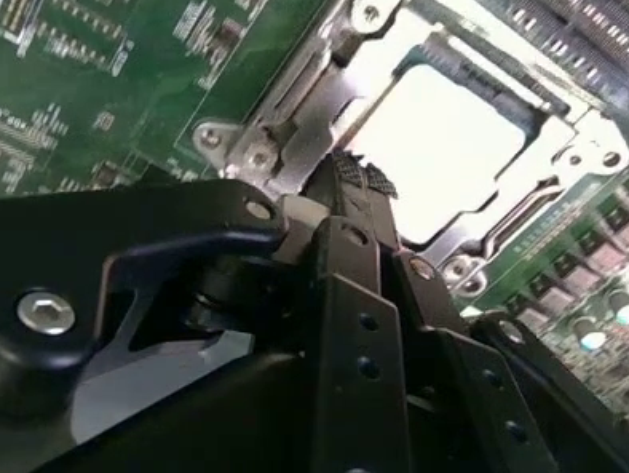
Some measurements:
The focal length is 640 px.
- camera-to-spot at pixel (134, 91) minus camera-to-spot at pixel (109, 226)?
- 7.1 cm
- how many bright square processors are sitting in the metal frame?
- Just one
- Checking: how far is the spot at pixel (48, 336) from my camera right now?
- 6.8 cm
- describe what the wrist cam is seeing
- A black gripper with textured fingertips reaches toward a bright, overexposed square chip in a metal socket frame on a green circuit board.
- From the camera, how far is the spot located at (347, 23)?
- 14.5 cm
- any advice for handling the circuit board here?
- Hold it by the edges and ground yourself first so static doesn't damage it.
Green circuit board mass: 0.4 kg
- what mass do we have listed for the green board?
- The green board is listed at 0.4 kg.
